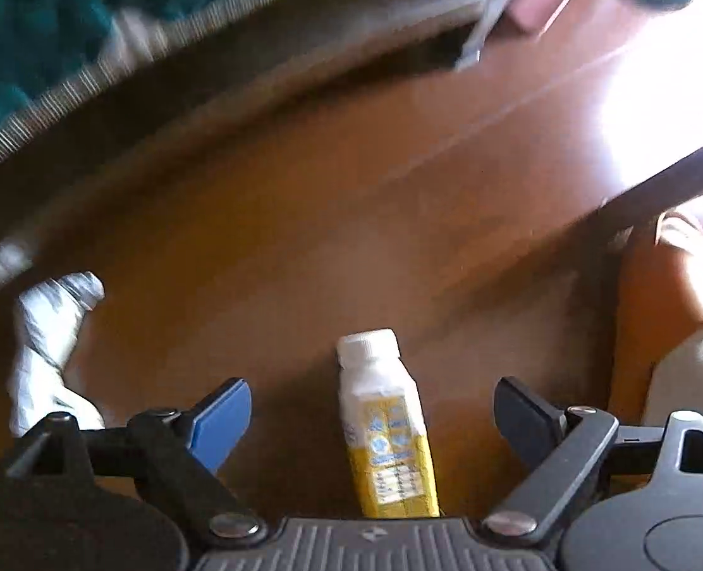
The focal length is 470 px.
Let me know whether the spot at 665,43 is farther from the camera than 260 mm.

yes

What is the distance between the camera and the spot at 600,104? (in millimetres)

417

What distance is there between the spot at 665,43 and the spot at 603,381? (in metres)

0.456

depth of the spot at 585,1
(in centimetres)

44.9

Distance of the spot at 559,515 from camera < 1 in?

no

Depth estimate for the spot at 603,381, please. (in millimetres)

363

